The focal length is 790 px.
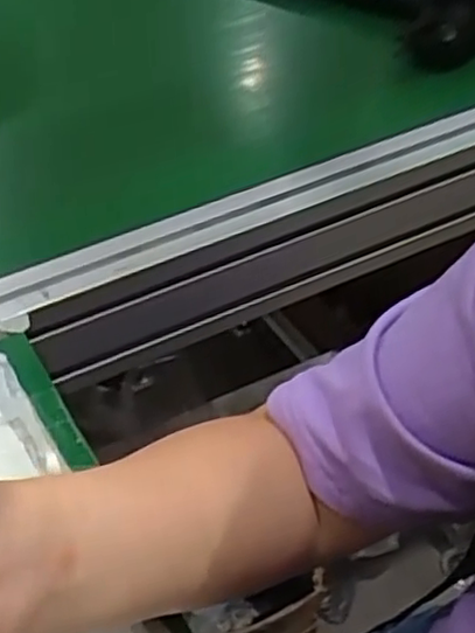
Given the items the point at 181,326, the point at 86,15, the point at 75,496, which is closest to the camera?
the point at 75,496

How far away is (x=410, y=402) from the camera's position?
31.0 centimetres

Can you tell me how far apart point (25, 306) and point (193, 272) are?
0.11 m

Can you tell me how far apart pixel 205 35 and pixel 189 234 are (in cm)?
61.2

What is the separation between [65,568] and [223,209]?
1.199 ft

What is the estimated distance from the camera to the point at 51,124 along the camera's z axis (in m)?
1.03

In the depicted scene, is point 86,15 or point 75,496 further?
point 86,15

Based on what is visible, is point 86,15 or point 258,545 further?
point 86,15

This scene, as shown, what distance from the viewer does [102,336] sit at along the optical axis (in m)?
0.51

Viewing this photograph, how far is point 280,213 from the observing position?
21.11 inches

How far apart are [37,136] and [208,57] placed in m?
0.24

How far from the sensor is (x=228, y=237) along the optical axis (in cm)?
52.3

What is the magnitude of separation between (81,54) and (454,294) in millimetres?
785

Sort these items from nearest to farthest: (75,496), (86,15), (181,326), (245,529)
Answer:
(75,496), (245,529), (181,326), (86,15)

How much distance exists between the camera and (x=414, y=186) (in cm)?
58.3

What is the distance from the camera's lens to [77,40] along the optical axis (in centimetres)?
96.0

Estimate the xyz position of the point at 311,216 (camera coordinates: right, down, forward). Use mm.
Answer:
(48, -64, 548)

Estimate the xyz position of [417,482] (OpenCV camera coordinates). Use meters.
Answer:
(0.074, 0.069, 0.329)

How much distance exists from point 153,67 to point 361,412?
32.32 inches

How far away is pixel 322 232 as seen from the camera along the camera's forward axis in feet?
1.85

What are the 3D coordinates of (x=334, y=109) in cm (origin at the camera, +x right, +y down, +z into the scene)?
(12.5, -27.1, 111.9)

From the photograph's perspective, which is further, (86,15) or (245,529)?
(86,15)

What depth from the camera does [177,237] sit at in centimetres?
51.9
